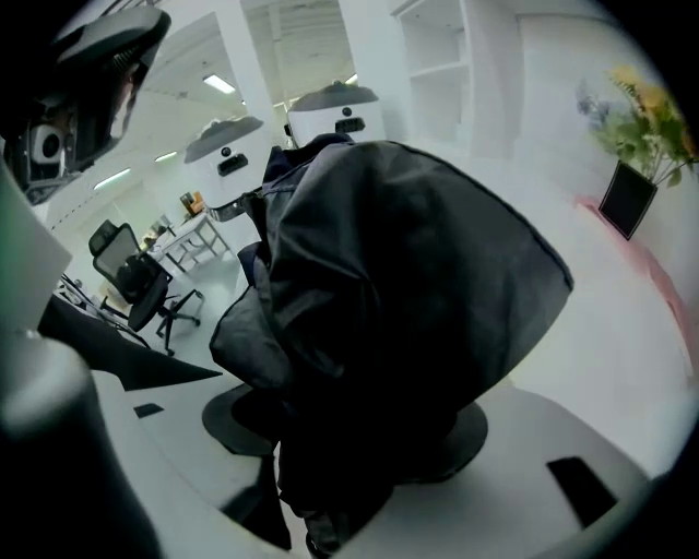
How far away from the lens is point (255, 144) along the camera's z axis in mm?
653

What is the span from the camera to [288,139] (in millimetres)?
874

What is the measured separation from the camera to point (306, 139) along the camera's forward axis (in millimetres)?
742

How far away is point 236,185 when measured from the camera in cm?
74.4

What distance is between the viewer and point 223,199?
765mm

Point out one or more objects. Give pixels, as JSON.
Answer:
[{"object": "umbrella", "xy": [393, 328]}]

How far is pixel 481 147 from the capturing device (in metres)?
0.305

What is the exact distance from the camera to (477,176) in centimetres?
23.0
